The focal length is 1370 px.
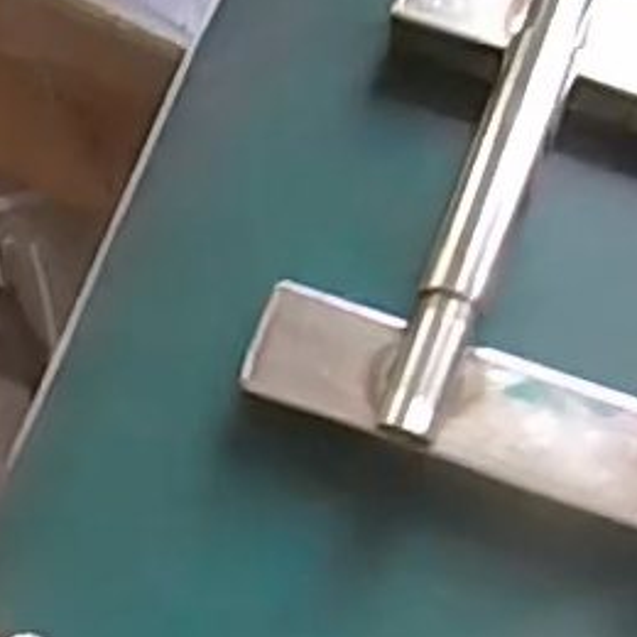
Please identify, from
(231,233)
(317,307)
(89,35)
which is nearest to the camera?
(317,307)

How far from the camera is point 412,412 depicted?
41.5cm

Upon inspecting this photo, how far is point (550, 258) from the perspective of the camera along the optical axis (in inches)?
18.21

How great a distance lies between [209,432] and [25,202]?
0.869 metres

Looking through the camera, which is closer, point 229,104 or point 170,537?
point 170,537

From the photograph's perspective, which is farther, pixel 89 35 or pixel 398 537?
pixel 89 35

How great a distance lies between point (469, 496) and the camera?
45.0 cm

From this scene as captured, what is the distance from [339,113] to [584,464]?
0.159 metres

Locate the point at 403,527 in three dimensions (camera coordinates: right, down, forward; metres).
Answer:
(0.028, 0.069, 0.452)

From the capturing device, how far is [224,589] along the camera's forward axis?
45.2cm

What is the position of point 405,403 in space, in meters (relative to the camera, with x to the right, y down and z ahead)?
(0.026, 0.026, 0.416)

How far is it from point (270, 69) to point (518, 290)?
0.128 meters

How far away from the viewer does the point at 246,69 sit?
510mm

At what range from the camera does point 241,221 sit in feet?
1.611

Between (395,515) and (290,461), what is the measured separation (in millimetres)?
39

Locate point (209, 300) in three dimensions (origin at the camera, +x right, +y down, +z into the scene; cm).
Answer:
(-3.8, -0.6, 47.8)

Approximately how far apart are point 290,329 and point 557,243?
9.7 cm

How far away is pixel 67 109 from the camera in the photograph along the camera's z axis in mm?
1090

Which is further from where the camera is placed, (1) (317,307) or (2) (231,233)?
(2) (231,233)

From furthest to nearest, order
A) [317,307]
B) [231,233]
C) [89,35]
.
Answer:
[89,35], [231,233], [317,307]

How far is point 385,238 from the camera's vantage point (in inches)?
19.10

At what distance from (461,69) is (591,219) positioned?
69 millimetres

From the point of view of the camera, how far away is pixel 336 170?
0.496 m
